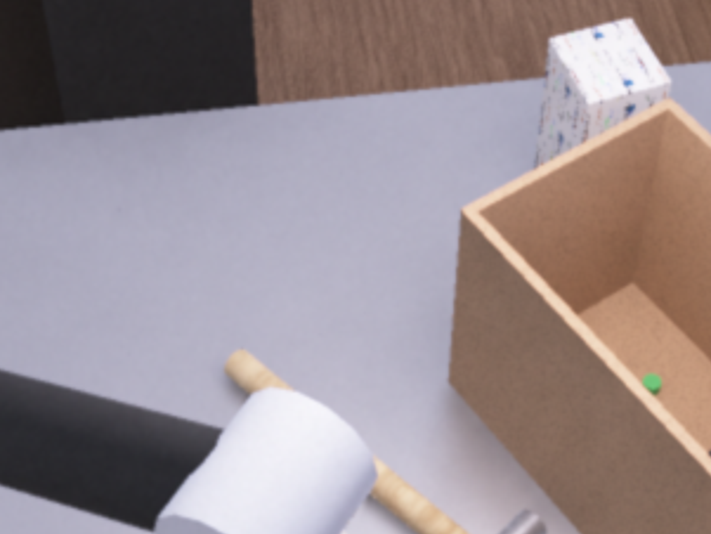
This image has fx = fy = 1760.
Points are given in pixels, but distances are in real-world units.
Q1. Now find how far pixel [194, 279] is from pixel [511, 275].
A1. 36 cm

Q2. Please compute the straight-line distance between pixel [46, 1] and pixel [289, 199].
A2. 81 cm

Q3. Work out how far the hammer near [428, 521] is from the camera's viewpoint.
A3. 134 cm

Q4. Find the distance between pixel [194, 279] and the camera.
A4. 151 cm

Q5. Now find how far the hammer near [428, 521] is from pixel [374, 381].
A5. 15 cm

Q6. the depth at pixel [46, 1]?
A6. 225 cm

